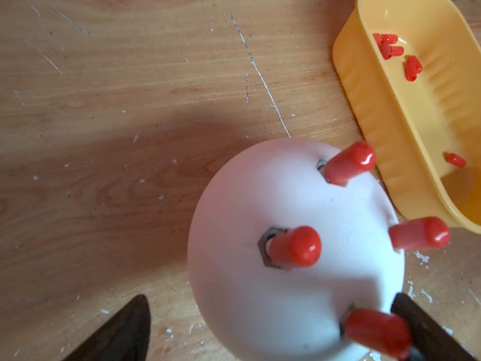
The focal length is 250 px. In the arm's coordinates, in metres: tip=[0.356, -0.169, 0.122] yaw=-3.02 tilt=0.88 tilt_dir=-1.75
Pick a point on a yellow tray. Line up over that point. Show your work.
Yellow tray: pixel (448, 112)
Spot straight below the gripper: (268, 306)
Offset right in the image ≈ 0.275 m
Offset up in the image ≈ 0.185 m
Image right, in the arm's axes = (cos(yaw), sin(yaw)) = (cos(-3.02), sin(-3.02)) = (-0.993, -0.121)
Image up, in the arm's axes = (-sin(yaw), cos(yaw)) = (0.121, -0.993)
Move = offset right × image right + offset up × image up = 0.275 × (-0.993, -0.121) + 0.185 × (0.121, -0.993) = (-0.251, -0.217) m
New position = tip + move = (0.356, -0.169) + (-0.251, -0.217) = (0.105, -0.386) m
Distance to move = √((-0.251)² + (-0.217)²) = 0.332 m
Lined up to begin with (within 0.02 m)? 0.332 ≥ 0.02, so no
